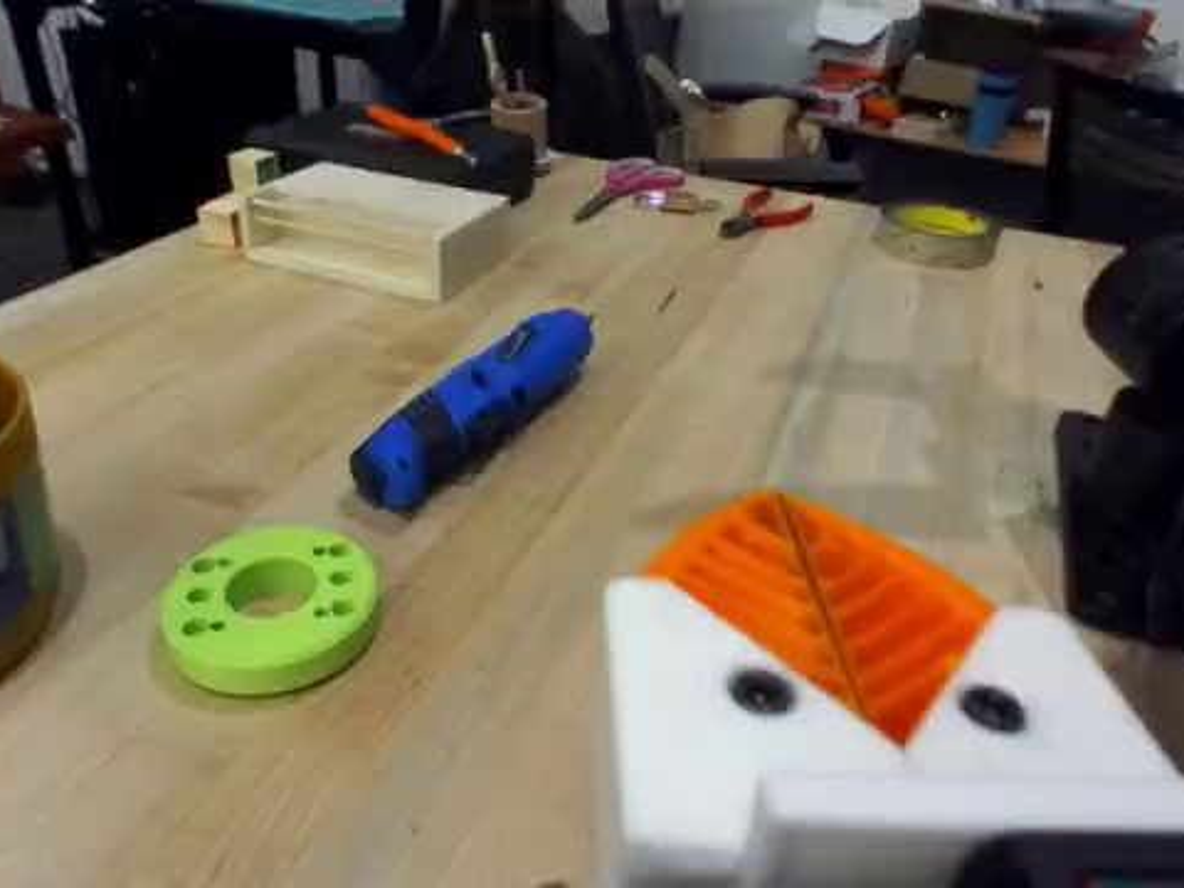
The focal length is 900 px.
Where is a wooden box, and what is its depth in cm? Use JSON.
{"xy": [398, 235], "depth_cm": 67.0}
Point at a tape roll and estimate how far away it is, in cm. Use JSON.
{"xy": [933, 235], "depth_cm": 78.2}
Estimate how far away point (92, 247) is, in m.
2.641
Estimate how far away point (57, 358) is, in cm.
57.5
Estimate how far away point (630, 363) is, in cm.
60.7
